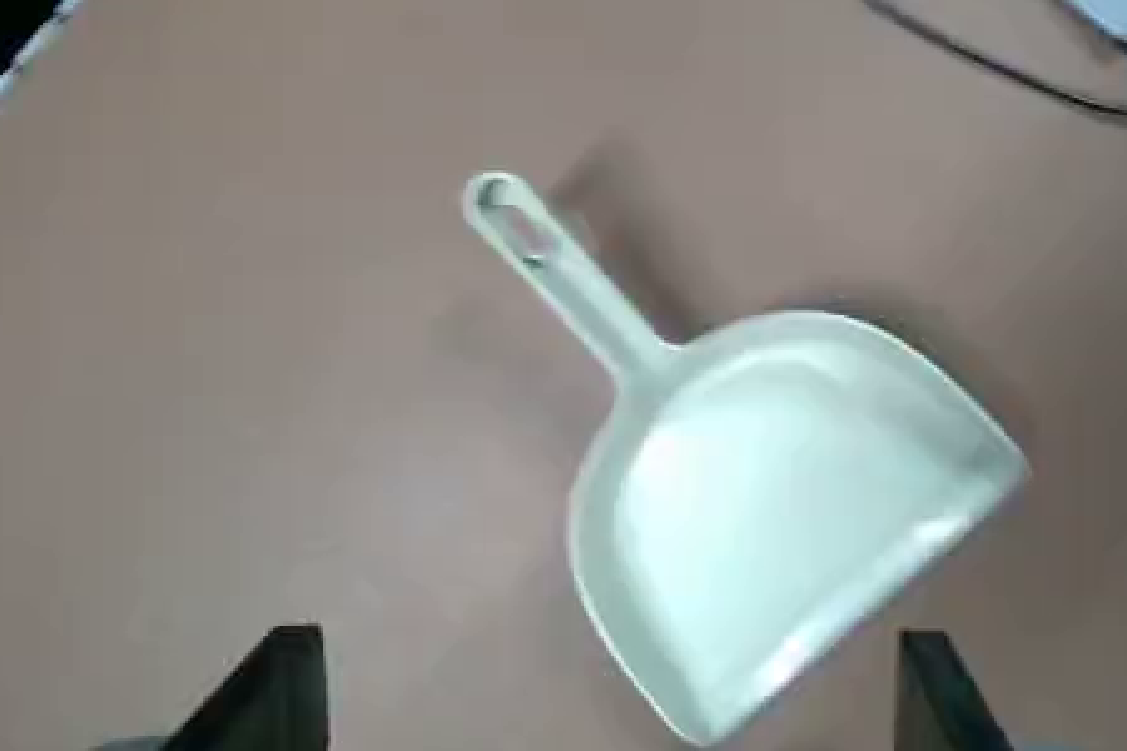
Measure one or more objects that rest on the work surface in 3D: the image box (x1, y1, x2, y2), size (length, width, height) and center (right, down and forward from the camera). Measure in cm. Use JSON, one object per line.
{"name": "white plastic object", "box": [463, 173, 1027, 746], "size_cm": [30.8, 23.6, 3.7], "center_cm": [6.0, 1.5, 51.7]}

